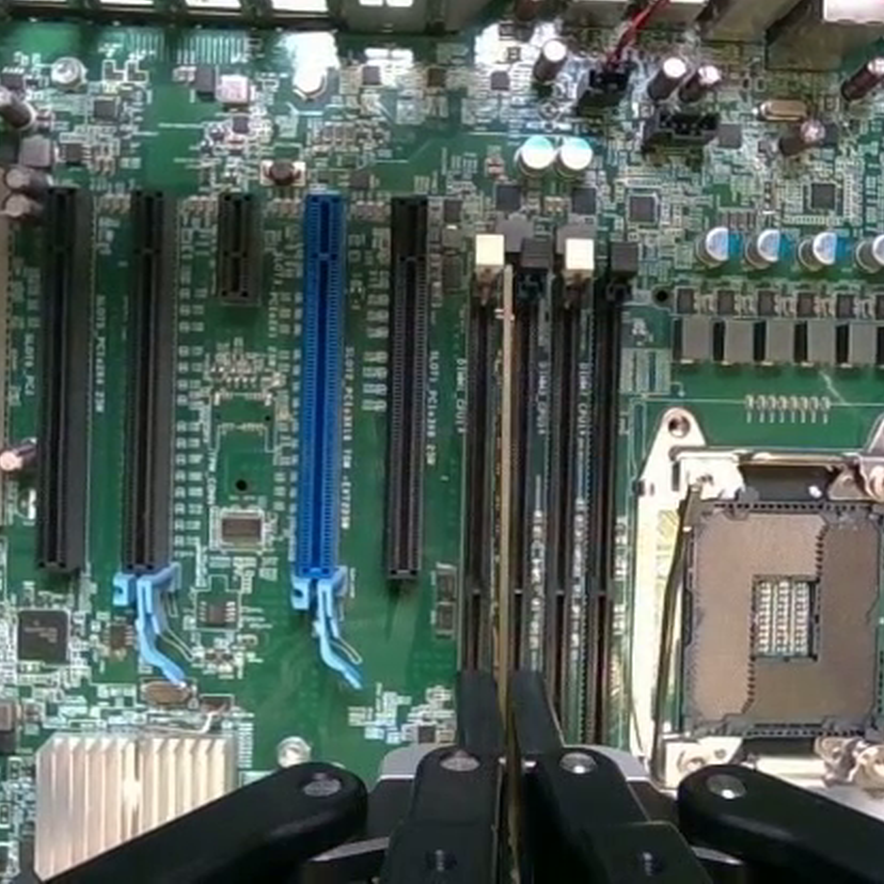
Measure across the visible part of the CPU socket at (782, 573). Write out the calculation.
Actual size ≈ 7.8 cm
Endpoints: (779, 757), (785, 449)
Size in the image = √((785 - 779)² + (757 - 449)²) = 308 px
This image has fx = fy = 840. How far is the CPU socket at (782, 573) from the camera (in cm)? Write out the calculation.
Depth = focal length · actual size / size in the image = 840 · 7.8 / 308 = 21.3 cm
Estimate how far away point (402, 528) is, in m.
0.21
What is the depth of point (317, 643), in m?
0.21
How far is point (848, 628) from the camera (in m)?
0.21
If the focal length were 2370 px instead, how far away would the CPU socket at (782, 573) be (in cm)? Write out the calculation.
Depth = focal length · actual size / size in the image = 2370 · 7.8 / 308 = 60.0 cm
